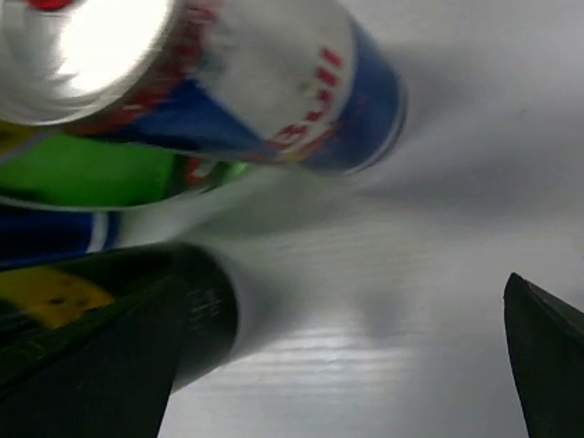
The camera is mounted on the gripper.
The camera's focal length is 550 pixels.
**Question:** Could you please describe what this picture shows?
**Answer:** A blue-and-silver Red Bull can lies on a pale, shiny surface beside green, blue and dark drink containers, with black gripper fingers at the lower left and right edges.

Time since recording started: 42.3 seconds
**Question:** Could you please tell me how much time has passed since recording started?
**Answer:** It has been 42.3 seconds since recording started.

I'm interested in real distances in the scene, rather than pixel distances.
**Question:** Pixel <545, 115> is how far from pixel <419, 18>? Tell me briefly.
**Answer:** approx 5.7 centimetres

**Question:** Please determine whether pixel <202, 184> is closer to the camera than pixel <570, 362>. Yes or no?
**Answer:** No

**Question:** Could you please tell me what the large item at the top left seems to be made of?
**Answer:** Shiny metal

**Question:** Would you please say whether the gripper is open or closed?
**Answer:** It is open.

